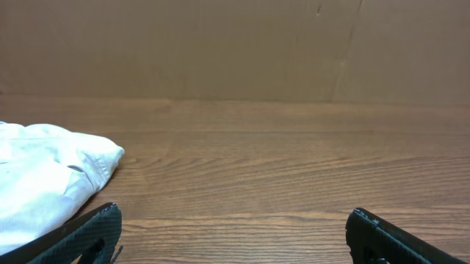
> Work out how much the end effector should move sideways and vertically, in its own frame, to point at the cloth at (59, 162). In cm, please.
You'd move 20.4 cm left and 8.0 cm down.
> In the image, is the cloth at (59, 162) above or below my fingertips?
In the image, the cloth at (59, 162) is above the fingertips.
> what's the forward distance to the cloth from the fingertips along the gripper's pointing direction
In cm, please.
16.0 cm from the fingertips.
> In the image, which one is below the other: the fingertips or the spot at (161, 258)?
The spot at (161, 258) appears below the fingertips in the image.
